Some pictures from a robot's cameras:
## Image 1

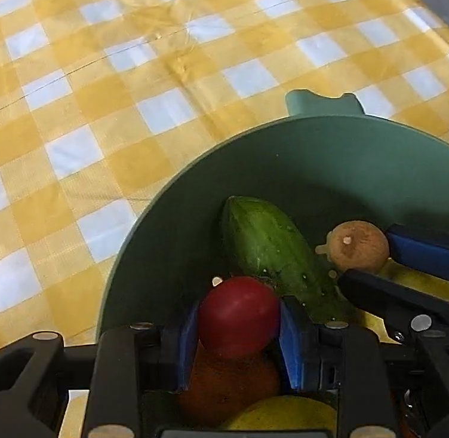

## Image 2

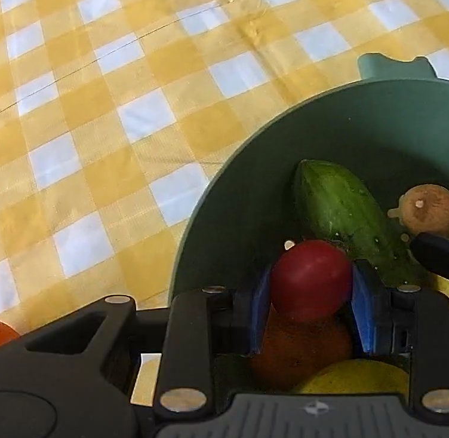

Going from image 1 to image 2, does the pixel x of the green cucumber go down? no
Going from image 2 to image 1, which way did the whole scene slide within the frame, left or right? left
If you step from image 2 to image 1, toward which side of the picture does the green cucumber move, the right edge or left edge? left edge
